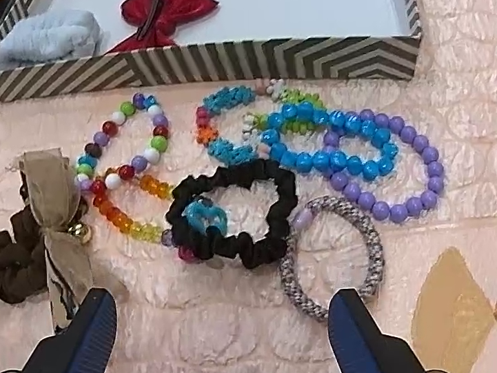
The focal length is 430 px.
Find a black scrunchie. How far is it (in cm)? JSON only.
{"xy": [209, 243], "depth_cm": 20.2}
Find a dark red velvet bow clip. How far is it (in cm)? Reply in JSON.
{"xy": [163, 6], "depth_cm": 29.8}
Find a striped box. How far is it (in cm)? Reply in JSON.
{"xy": [316, 56], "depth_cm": 23.1}
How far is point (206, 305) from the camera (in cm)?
20.4
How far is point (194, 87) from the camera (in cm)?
27.1
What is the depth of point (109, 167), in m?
0.260
